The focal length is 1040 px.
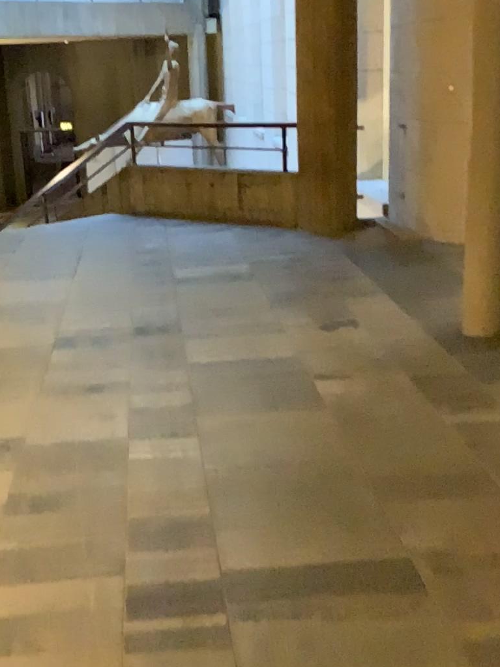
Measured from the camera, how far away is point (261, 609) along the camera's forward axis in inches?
119

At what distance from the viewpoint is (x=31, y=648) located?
2.85 m

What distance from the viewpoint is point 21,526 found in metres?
3.64

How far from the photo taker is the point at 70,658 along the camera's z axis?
2.80m

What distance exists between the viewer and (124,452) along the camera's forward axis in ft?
14.1

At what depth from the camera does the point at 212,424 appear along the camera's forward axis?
4601mm

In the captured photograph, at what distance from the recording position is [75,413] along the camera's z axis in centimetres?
479

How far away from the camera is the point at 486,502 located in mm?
3727
